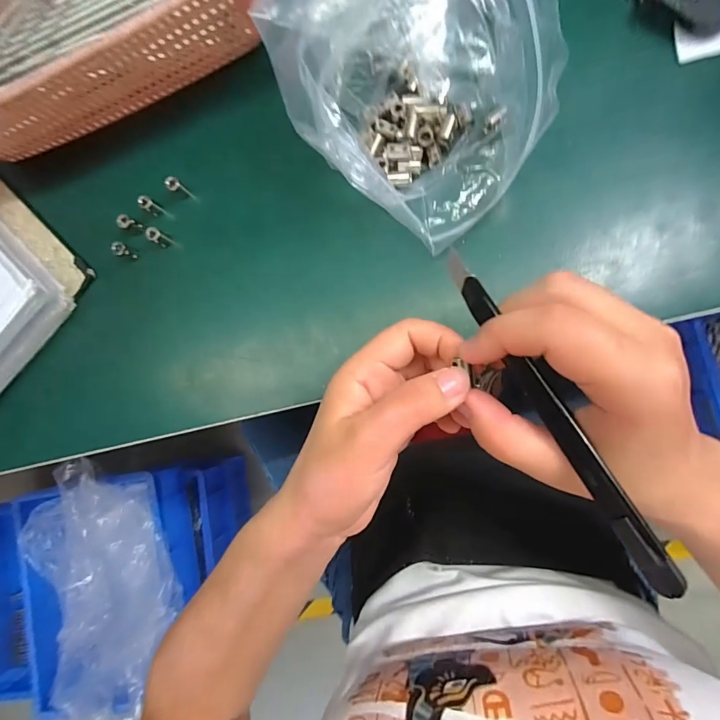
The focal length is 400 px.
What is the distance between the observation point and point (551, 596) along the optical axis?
0.280m

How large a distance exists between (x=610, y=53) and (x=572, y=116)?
63mm

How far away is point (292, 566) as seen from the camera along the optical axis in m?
0.198

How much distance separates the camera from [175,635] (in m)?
0.238

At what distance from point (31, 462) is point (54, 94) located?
260 millimetres

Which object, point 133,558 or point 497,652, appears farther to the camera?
point 133,558

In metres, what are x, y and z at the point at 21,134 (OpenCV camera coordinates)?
(-0.239, -0.159, 0.284)

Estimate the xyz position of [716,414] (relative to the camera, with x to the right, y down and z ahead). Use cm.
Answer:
(62.9, 9.6, 71.3)

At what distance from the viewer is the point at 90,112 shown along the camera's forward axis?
285 mm

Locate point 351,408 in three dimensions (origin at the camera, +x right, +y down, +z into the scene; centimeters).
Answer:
(-0.4, 2.2, 18.4)

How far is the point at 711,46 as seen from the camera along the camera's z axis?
0.239 meters

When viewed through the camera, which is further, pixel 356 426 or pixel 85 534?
pixel 85 534

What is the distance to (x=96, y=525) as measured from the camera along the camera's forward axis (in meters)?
0.698

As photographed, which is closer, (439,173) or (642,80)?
(439,173)

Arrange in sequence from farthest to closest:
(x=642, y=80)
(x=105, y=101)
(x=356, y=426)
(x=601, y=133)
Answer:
(x=601, y=133), (x=642, y=80), (x=105, y=101), (x=356, y=426)

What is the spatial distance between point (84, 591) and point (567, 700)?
0.851 m

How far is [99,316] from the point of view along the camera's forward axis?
308mm

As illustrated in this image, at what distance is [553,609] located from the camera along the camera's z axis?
0.272m

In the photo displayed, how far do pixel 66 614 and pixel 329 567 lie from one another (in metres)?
0.612

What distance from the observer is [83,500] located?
69.7cm

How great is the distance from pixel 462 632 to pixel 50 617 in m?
0.840

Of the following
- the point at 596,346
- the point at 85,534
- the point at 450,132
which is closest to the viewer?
the point at 596,346

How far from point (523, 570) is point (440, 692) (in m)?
0.127
